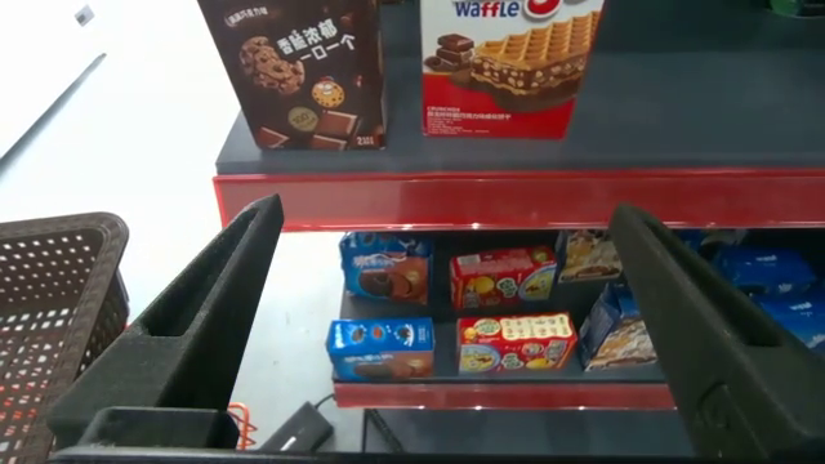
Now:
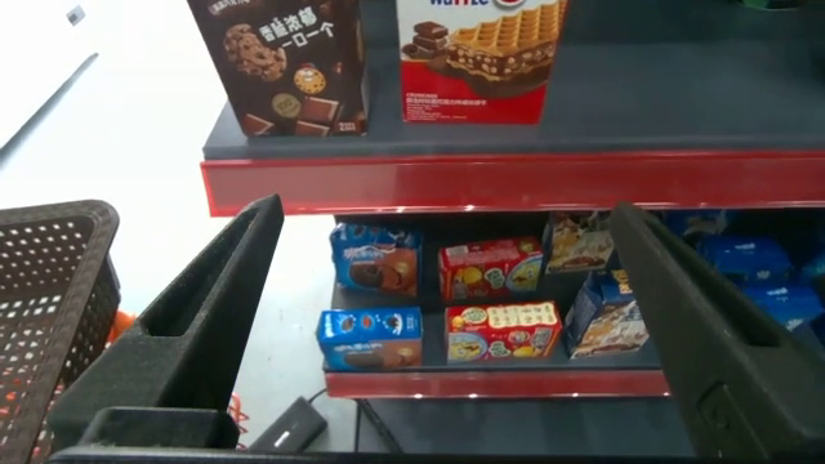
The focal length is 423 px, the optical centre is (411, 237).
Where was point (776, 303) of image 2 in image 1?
[800, 318]
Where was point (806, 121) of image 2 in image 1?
out of view
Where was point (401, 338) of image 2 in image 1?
[412, 349]
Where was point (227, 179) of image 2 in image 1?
[240, 194]
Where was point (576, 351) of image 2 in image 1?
[591, 363]
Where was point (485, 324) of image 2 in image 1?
[498, 336]
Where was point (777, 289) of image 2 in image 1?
[801, 303]
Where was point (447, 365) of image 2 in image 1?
[459, 376]
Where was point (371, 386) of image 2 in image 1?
[380, 396]
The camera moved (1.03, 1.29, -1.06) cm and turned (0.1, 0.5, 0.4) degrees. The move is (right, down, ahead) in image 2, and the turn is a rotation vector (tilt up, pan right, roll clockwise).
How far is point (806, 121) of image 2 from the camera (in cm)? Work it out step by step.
In image 1: out of view, so can't triangulate
Depth ≈ 29.2 cm
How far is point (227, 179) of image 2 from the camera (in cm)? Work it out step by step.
In image 1: (240, 194)
Lens distortion: small
Without the rotation = (240, 194) rotated by (-0.1, -0.5, -0.4) degrees = (235, 196)
Shift in y = 196 − 179 = 17 px
Pixels from centre = 196 − 237 = -41 px
Depth = (focal length × move down − pixels from centre × move ahead) ÷ shift = (423 × 1.29 − (-41) × (-1.06)) ÷ 17 = (545.67 − 43.46) ÷ 17 = 502.21 ÷ 17 = 29.5 cm
